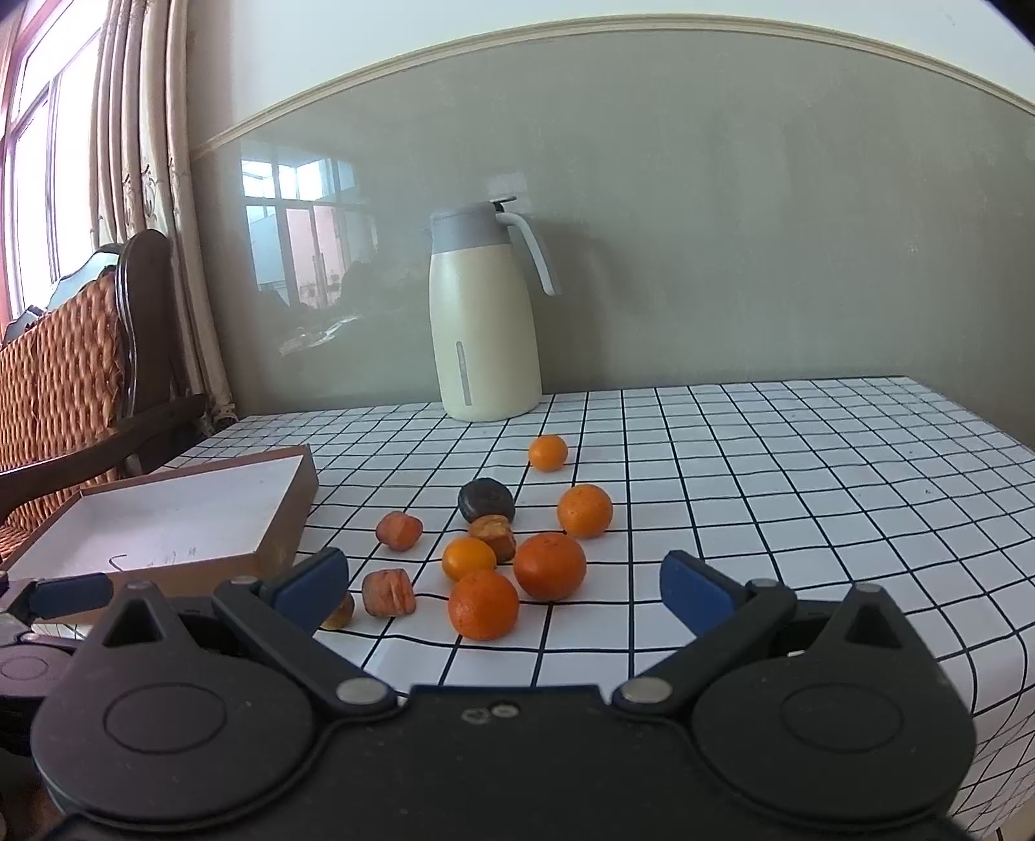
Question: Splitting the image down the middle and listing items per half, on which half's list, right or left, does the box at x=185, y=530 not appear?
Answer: Right.

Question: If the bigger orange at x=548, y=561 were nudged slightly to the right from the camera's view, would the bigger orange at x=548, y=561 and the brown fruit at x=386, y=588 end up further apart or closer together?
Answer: Further apart.

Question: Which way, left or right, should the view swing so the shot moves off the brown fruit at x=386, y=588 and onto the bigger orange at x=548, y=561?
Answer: Right.

